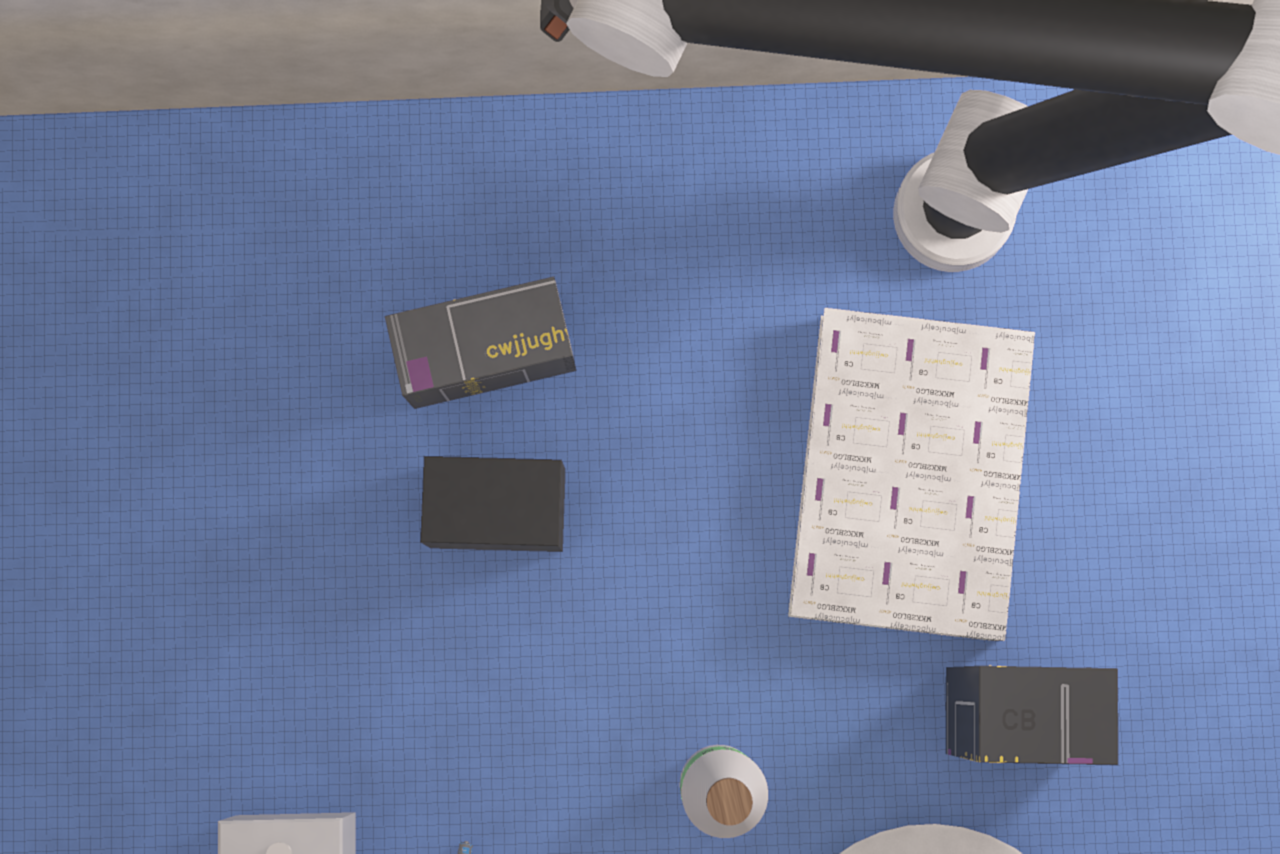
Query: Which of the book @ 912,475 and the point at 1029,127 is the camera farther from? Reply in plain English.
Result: I'd go with the book @ 912,475.
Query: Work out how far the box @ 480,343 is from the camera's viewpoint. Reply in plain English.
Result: 1.53 m from the camera.
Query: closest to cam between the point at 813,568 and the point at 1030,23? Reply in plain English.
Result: It's the point at 1030,23.
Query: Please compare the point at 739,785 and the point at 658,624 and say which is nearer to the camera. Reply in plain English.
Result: The point at 739,785 is nearer the lens.
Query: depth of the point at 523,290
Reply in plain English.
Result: Depth: 1.53 m.
